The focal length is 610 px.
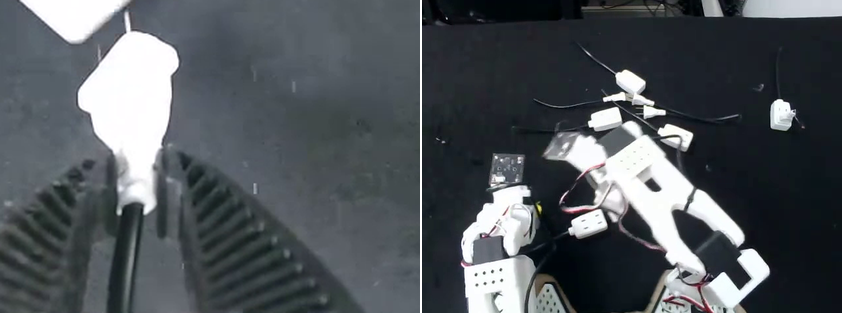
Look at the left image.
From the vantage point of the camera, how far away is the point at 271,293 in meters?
0.094

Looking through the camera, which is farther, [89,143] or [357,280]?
[357,280]

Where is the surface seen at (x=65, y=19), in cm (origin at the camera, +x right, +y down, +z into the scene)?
(-3.9, -3.7, 16.0)

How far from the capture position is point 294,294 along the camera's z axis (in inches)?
3.69

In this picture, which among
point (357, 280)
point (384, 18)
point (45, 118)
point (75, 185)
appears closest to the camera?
point (75, 185)

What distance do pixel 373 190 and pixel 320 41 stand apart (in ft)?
0.185

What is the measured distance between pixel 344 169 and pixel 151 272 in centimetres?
8.0

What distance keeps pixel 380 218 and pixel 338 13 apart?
76 millimetres

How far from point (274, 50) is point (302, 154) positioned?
0.124 ft

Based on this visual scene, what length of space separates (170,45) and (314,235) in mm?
85

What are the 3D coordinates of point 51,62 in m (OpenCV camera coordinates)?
(-0.046, -0.028, 0.175)

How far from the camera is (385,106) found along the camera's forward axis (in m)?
0.179

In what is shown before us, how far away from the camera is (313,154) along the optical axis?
191 mm

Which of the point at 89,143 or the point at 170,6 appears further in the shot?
the point at 89,143

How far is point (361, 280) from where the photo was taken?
8.81 inches

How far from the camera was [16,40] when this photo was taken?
0.170m

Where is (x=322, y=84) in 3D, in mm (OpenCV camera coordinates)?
(32, -21, 175)

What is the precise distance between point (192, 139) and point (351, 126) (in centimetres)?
4.8

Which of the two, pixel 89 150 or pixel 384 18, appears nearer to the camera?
pixel 384 18

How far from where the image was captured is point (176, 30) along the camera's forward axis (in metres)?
0.167

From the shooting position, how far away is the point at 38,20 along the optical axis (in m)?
0.166

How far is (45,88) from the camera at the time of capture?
0.592ft

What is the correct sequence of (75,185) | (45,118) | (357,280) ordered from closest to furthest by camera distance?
(75,185) < (45,118) < (357,280)
